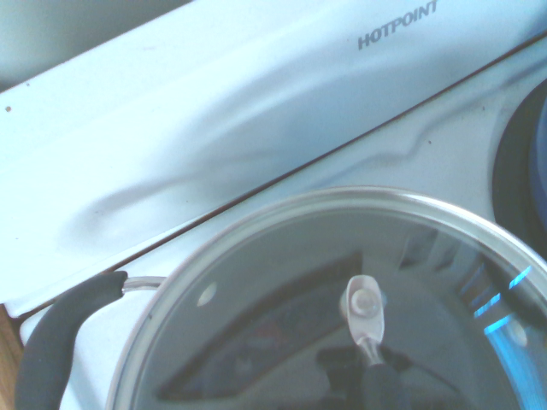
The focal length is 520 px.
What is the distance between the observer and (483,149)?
308 mm

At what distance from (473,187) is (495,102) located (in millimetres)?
55

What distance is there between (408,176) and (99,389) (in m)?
0.20

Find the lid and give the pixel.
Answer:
[283,341]

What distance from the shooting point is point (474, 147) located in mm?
308

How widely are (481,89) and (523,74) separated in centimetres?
2.8

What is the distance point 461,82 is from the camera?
1.039 ft

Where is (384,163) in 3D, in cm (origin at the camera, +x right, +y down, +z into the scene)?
(6.4, -2.2, 30.5)

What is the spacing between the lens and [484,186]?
0.993 ft

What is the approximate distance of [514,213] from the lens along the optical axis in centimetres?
29.3

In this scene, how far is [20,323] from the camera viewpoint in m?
0.27

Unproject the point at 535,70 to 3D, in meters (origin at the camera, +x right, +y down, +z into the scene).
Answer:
(0.159, -0.079, 0.319)

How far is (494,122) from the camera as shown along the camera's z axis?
0.31 m

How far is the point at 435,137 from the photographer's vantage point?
0.31m

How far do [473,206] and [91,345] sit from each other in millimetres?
224
